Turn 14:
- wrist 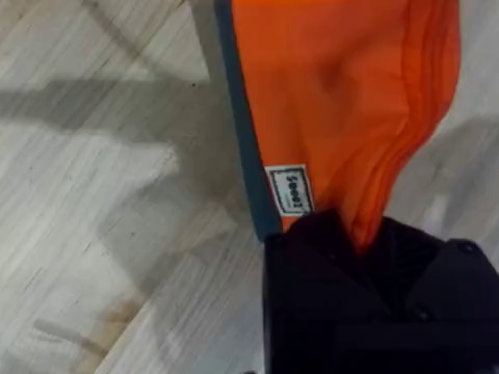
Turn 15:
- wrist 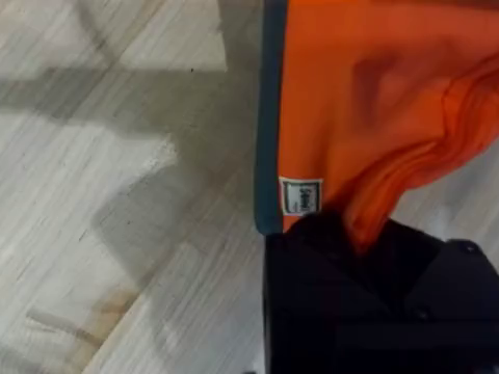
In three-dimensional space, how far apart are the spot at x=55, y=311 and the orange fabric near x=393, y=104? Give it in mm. 209 mm
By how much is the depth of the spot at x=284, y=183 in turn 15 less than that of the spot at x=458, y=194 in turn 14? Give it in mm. 115 mm
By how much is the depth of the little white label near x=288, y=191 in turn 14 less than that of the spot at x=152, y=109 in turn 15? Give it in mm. 34 mm
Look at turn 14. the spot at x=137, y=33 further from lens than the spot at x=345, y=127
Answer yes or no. yes
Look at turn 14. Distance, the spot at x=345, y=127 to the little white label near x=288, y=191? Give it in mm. 42 mm
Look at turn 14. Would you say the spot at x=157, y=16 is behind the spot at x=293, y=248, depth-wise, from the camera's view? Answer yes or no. yes
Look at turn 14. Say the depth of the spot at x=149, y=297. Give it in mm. 234 mm
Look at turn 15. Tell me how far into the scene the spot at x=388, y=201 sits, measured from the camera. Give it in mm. 160 mm
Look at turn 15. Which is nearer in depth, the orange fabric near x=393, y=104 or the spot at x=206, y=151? the orange fabric near x=393, y=104
